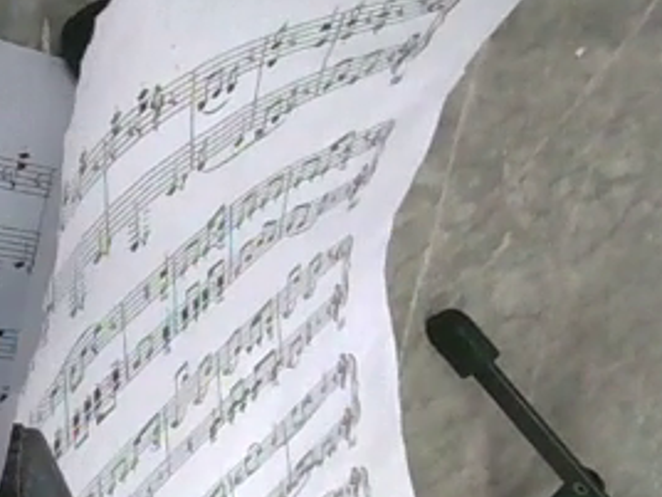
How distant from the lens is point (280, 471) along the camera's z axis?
0.304 meters

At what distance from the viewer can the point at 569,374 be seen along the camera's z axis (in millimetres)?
429

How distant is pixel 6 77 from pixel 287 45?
0.065 metres

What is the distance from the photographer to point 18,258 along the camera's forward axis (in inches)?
9.75

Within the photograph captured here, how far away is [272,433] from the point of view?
11.77 inches

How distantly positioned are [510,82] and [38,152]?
180 mm

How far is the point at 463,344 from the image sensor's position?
1.176 ft

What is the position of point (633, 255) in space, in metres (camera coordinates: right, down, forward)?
(0.110, 0.004, 0.447)

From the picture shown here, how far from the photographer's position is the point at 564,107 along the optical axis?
1.306ft

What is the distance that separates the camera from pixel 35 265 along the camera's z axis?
0.251 meters

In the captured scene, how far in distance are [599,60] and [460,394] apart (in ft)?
0.413

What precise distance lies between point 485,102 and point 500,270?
59 millimetres

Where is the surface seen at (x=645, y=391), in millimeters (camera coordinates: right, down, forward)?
(122, 59, 472)

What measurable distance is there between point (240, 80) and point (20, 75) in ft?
0.179

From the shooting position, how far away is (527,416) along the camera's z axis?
1.180 feet

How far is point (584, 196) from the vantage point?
1.367 feet

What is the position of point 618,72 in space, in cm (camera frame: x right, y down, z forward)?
(9.7, -6.1, 41.8)

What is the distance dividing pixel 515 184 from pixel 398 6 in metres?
0.157
